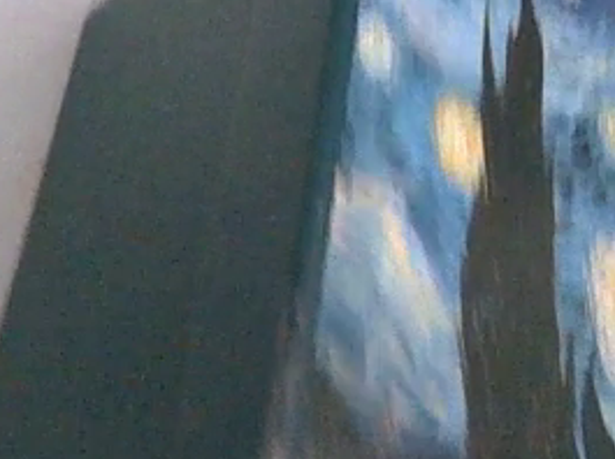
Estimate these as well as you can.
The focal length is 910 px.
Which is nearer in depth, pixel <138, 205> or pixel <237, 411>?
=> pixel <237, 411>
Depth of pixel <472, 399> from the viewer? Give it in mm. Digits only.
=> 95
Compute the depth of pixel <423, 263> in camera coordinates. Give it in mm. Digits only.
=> 95
